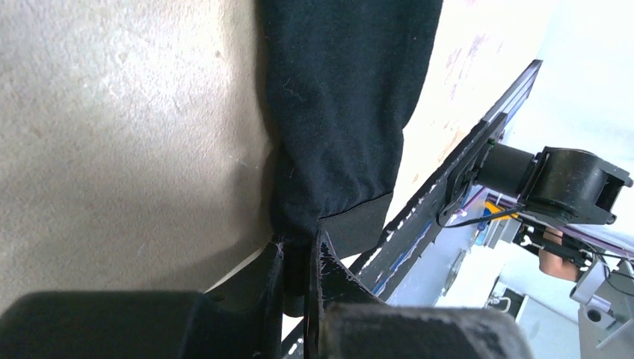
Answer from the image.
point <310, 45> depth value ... 11.1 cm
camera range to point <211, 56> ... 9.2 cm
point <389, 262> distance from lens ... 32.7 cm
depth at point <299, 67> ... 10.9 cm
